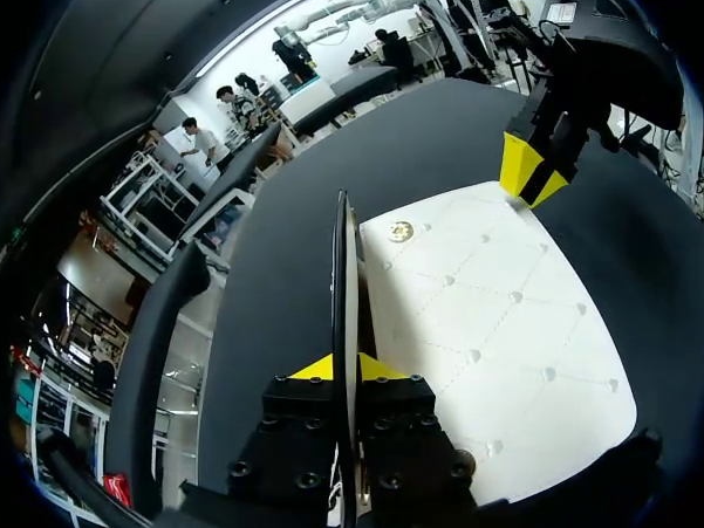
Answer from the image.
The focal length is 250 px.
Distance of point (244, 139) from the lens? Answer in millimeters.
Looking through the camera, point (244, 139) is about 4267 millimeters away.
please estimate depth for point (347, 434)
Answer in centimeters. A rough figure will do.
Along the camera's viewing axis, point (347, 434) is 7 centimeters out.
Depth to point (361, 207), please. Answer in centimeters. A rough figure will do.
The range from the camera to point (361, 207) is 35 centimeters.
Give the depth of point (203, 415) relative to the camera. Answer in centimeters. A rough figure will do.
The camera sees point (203, 415) at a depth of 27 centimeters.
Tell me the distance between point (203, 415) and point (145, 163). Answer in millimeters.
Going straight from point (203, 415) to point (145, 163) covers 4179 millimeters.
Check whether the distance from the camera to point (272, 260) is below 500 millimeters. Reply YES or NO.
YES
